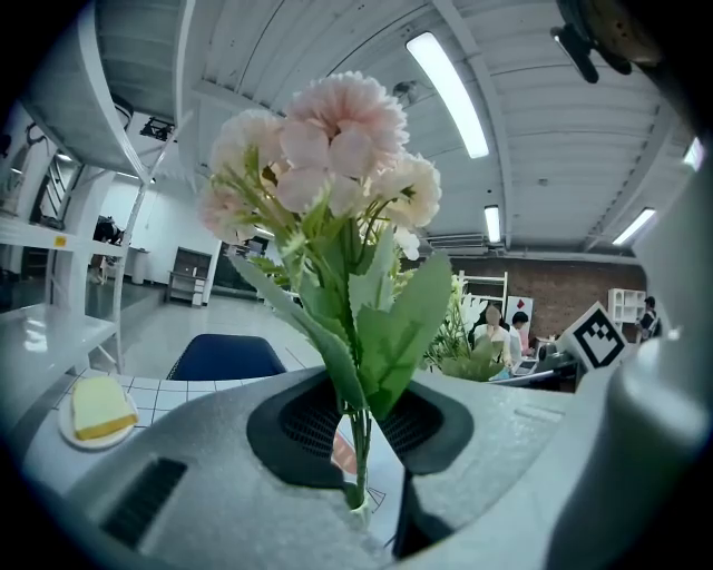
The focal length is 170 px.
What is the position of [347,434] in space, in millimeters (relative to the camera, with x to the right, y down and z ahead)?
(-19, 316, 274)

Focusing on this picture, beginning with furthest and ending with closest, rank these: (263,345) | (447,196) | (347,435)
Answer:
(447,196) > (263,345) > (347,435)

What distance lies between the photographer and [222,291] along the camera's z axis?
3.977 meters

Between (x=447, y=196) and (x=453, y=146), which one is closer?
(x=453, y=146)

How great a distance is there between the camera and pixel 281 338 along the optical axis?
2.929m

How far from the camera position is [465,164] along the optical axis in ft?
5.645

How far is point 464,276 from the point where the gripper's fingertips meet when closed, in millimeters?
4654

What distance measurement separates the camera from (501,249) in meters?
3.447

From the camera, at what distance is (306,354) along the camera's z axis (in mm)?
2532

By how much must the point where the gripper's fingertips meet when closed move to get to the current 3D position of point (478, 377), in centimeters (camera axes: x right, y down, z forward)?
(14.0, 6.4, 5.2)

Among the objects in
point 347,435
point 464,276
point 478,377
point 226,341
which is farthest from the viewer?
point 464,276

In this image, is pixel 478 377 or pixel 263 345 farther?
pixel 263 345

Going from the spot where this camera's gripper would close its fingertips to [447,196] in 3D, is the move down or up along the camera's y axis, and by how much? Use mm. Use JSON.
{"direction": "up", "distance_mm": 1508}

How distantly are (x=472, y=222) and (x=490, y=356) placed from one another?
385.9cm

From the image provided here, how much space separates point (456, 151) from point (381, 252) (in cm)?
249.4

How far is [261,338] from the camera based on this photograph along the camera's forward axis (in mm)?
608

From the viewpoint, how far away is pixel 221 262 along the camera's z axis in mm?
3816

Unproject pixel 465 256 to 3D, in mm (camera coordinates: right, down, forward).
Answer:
(2880, -658, 3990)

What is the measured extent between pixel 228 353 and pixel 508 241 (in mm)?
4884

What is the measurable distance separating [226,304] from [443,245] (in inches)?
235.80

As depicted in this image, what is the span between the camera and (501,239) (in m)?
3.163

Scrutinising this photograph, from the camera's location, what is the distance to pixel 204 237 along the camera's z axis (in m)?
3.177

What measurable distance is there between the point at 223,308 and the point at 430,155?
5349 millimetres

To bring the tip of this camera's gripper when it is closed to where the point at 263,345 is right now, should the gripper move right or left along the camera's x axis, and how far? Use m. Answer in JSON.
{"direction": "left", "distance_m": 0.375}

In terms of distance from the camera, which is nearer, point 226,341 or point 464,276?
point 226,341

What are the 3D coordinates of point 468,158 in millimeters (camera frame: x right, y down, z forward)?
(1422, -1563, 1619)

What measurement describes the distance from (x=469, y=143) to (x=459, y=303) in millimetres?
1812
